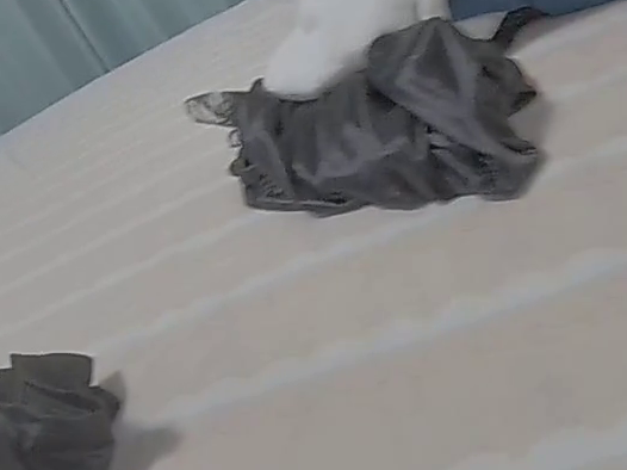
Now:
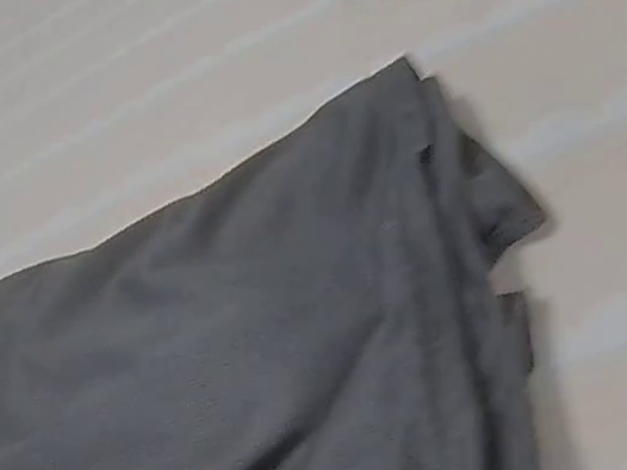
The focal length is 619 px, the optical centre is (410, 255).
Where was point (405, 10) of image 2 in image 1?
[196, 273]
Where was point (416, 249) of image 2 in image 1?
out of view
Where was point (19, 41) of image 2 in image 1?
out of view
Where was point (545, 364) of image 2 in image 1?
out of view
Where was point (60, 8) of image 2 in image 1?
[32, 212]
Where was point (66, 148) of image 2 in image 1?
out of view
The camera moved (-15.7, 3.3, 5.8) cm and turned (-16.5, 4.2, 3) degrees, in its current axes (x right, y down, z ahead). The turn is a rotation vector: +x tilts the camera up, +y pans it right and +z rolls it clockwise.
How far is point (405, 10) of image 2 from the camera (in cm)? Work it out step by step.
In image 1: (196, 273)
Lens distortion: too large to triangulate
Depth by eye ≈ 28.8 cm
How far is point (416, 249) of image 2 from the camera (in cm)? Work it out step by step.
In image 1: out of view, so can't triangulate
Depth by eye ≈ 18.8 cm
